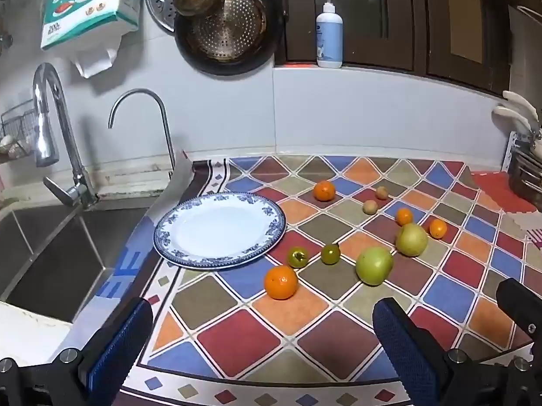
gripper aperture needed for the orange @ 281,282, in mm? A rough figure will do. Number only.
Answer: 40
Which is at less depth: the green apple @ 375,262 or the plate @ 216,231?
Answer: green apple
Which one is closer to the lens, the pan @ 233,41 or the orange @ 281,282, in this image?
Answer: orange
